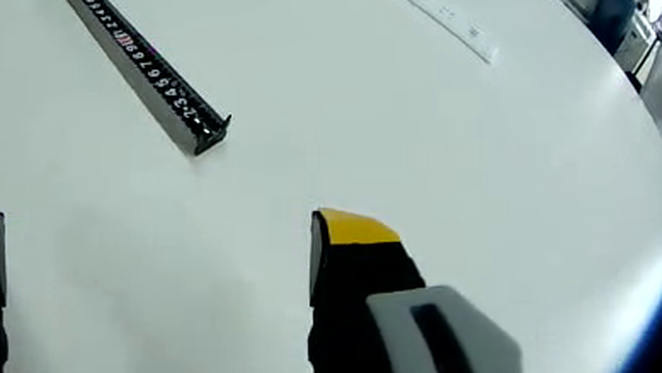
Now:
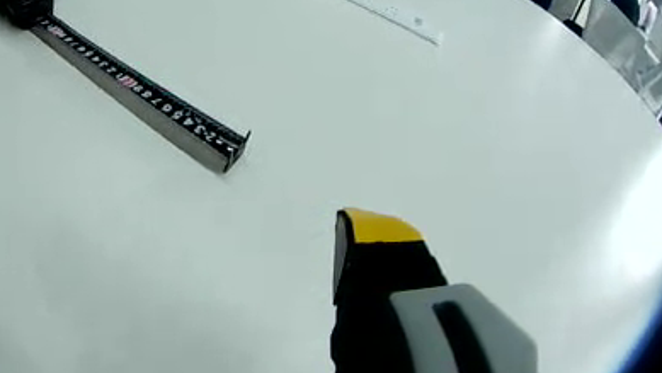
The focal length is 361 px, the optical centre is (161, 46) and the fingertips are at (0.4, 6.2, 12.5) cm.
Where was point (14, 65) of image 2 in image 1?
[28, 10]
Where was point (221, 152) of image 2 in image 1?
[195, 133]
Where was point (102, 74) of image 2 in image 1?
[102, 28]
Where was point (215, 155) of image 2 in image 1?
[188, 135]
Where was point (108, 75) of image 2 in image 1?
[106, 30]
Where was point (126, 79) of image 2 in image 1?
[124, 36]
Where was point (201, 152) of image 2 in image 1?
[176, 128]
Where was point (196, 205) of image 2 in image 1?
[154, 184]
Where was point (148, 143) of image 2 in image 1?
[128, 109]
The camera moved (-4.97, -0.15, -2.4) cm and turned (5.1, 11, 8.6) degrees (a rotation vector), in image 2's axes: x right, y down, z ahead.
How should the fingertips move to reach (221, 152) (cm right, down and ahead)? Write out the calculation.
Same point in image 1: (195, 133)
Lens distortion: small
Without the rotation = (195, 133) rotated by (-5.1, -11, -8.6) degrees = (141, 166)
Shift in x = 141 - 221 = -80 px
Pixels from centre = 141 - 161 = -20 px
Depth = (focal length * move right - pixels from centre * move ahead) / shift = (361 * (-4.97) - (-20) * (-2.4)) / (-80) = (-1794.17 - 48) / (-80) = -1842.17 / (-80) = 23.0 cm
Right of the camera ~ 4.0 cm
Down from the camera ~ 7.0 cm
Offset = (right, down, depth) - fingertips = (4.0, 7.0, 23.0) - (0.4, 6.2, 12.5) = (3.6, 0.8, 10.5) cm
Between the fingers? no
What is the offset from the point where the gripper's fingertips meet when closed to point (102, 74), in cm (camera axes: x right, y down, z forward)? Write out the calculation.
Same point in image 1: (102, 28)
Lens distortion: small
Without the rotation = (102, 28) rotated by (-5.1, -11, -8.6) degrees = (28, 75)
Shift in x = 28 - 102 = -74 px
Pixels from centre = 28 - 161 = -133 px
Depth = (focal length * move right - pixels from centre * move ahead) / shift = (361 * (-4.97) - (-133) * (-2.4)) / (-74) = (-1794.17 - 319.2) / (-74) = -2113.37 / (-74) = 28.6 cm
Right of the camera = (x - centre x) * depth / focal length = (102 - 161) * 28.6 / 361 = -4.7 cm
Down from the camera = (y - centre y) * depth / focal length = (74 - 46) * 28.6 / 361 = 2.2 cm
Offset = (right, down, depth) - fingertips = (-4.7, 2.2, 28.6) - (0.4, 6.2, 12.5) = (-5.1, -4.0, 16.1) cm
Between the fingers? no
